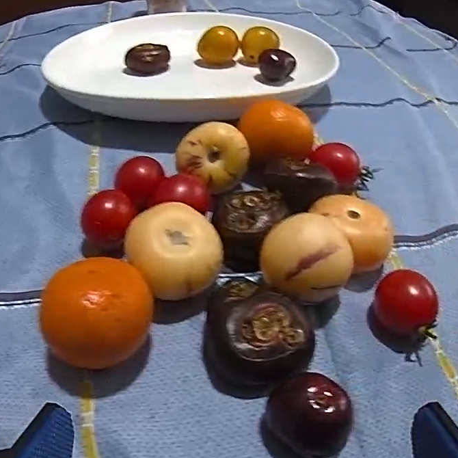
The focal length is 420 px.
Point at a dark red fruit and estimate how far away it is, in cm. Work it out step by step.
Pixel: (310, 410)
Edge pixels: (289, 447), (332, 380)
Apparent size = √((332 − 289)² + (447 − 380)²) = 80 px
True size ≈ 2.7 cm
Depth = focal length × true size ÷ apparent size = 420 × 2.7 ÷ 80 = 14.2 cm
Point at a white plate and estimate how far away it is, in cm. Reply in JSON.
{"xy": [85, 71], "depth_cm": 32.3}
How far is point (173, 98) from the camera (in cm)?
23.8
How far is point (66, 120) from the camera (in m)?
0.288
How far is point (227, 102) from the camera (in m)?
0.247
